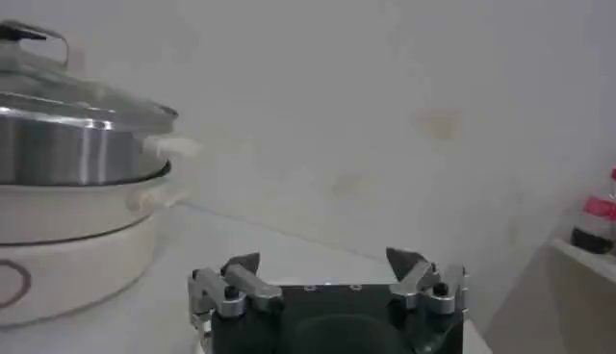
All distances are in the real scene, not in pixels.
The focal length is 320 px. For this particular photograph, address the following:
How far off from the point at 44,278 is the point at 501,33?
781mm

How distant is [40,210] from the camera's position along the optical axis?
0.905ft

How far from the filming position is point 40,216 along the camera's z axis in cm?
27.7

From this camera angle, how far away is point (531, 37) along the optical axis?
0.59m

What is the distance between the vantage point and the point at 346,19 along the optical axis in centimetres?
60.5

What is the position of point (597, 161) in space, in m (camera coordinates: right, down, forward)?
(0.585, -0.042, 0.632)

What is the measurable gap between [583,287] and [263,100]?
80.9 cm

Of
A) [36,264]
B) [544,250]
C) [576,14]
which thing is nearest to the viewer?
[36,264]

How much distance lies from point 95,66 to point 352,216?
64.0 cm

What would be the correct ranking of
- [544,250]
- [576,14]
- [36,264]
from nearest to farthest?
[36,264] → [576,14] → [544,250]

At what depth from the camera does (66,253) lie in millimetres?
299

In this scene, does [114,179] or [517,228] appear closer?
[114,179]

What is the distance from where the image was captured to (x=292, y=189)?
0.68 metres

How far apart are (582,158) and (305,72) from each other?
59.1 cm

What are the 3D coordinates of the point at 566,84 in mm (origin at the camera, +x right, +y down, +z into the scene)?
(500, -190, 604)

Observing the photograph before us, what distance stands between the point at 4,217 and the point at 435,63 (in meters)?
0.67

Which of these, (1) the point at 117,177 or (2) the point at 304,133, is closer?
(1) the point at 117,177

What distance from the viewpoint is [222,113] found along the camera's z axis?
663mm

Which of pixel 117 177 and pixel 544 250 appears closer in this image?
pixel 117 177

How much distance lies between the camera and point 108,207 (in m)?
0.32

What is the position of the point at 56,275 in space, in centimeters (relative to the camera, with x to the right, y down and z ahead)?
(-24.5, 9.0, 29.8)

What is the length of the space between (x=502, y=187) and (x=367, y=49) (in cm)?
40.0

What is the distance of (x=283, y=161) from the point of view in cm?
67.2
